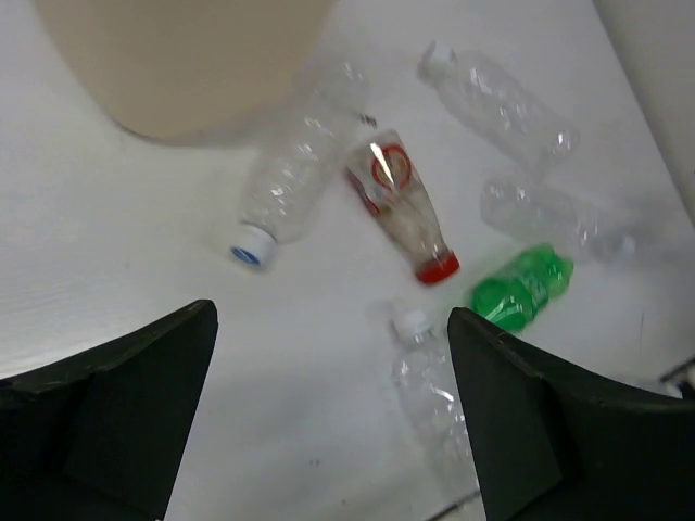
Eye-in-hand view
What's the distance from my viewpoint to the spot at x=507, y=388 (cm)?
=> 9.0 cm
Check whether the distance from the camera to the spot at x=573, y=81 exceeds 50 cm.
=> Yes
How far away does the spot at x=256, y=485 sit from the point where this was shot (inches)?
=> 12.4 in
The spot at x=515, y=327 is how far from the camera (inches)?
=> 16.6 in
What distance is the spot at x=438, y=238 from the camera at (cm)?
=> 42.2 cm
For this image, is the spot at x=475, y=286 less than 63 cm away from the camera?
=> Yes
